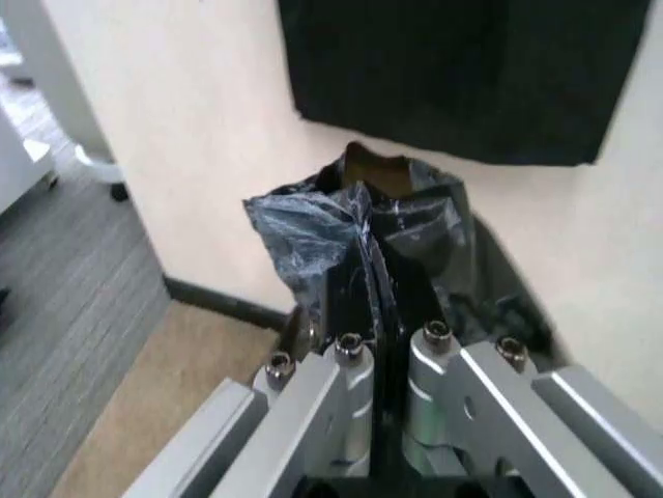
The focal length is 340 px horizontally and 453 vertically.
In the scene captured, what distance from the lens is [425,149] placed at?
34.6cm

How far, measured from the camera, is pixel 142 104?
50.2 cm

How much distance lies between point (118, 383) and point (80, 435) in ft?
0.291

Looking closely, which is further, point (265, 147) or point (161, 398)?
point (161, 398)

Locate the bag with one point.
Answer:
[307, 228]

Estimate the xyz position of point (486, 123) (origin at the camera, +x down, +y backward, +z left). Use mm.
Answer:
(-87, -309, -146)

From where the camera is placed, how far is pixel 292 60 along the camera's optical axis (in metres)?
0.353

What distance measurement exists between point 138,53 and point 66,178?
35.27 inches

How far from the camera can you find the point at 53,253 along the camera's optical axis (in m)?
0.905

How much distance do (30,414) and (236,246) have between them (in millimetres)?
485

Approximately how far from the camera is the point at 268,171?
489mm

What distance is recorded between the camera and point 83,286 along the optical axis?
2.736 ft

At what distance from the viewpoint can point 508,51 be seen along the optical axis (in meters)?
0.272

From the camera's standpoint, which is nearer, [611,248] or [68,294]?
[611,248]

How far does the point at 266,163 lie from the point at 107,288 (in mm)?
601

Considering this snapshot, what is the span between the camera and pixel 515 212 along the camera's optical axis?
0.378 m

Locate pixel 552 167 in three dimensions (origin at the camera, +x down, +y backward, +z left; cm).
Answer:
(-6.3, -33.9, -22.9)

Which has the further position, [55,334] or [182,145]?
[55,334]
